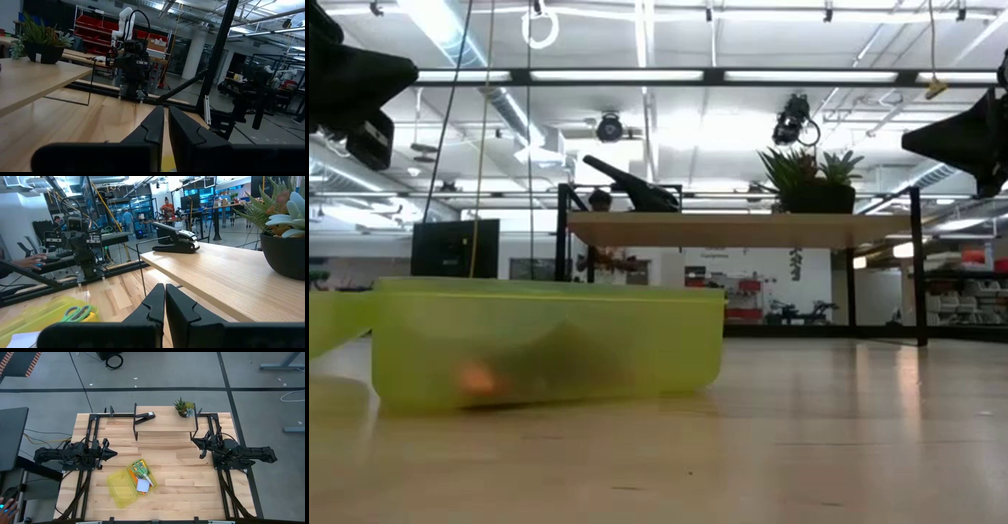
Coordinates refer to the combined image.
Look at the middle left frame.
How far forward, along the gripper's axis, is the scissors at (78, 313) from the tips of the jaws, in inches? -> 9.1
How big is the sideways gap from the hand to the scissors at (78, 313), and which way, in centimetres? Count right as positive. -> -20.1
